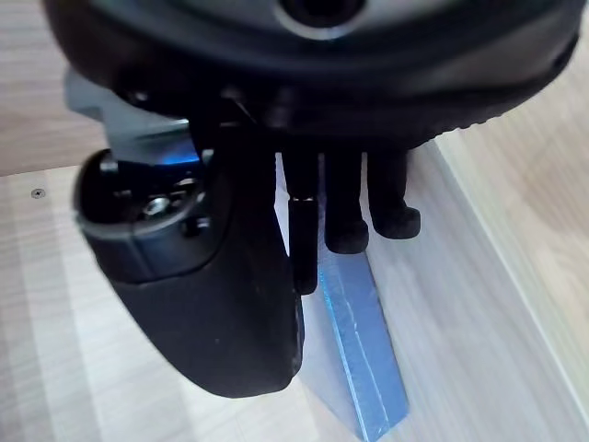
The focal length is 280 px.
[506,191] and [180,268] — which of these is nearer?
[180,268]

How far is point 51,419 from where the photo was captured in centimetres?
29.3

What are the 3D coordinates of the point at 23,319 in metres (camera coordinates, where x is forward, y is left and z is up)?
(0.322, 0.329, -0.112)

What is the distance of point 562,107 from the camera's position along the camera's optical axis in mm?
104

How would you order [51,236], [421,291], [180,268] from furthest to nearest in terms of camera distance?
[51,236] > [421,291] > [180,268]

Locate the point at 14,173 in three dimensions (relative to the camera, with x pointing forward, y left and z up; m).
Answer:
(0.366, 0.385, 0.069)

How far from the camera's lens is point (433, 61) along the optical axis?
4.4cm

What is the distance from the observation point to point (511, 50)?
43mm

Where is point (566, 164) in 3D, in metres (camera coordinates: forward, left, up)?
(0.105, -0.102, 0.023)

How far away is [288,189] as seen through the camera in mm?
119

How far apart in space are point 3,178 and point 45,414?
30.3 centimetres

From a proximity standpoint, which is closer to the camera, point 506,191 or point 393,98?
point 393,98

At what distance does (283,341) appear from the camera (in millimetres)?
75

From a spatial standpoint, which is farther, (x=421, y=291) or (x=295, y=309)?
(x=421, y=291)

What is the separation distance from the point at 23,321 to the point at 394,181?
1.443 ft

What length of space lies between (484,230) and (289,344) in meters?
0.099

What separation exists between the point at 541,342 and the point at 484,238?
0.165 feet

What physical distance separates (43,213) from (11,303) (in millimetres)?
117

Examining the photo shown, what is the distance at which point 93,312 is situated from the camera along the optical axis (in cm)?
34.7

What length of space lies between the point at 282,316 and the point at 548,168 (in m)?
0.118

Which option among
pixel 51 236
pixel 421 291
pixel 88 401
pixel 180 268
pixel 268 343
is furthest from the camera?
pixel 51 236

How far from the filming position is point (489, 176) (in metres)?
0.119

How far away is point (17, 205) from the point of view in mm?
359
